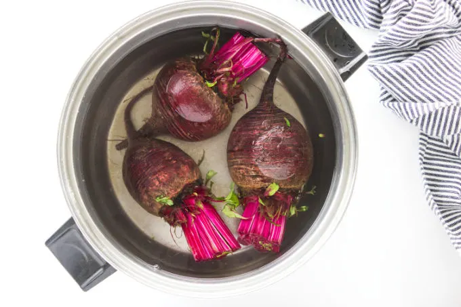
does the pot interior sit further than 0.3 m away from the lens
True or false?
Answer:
True.
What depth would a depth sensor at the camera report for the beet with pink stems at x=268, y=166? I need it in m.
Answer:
About 0.459 m.
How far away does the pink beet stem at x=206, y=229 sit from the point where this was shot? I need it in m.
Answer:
About 0.486 m.
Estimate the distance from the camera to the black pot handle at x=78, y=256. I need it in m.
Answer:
About 0.454 m.
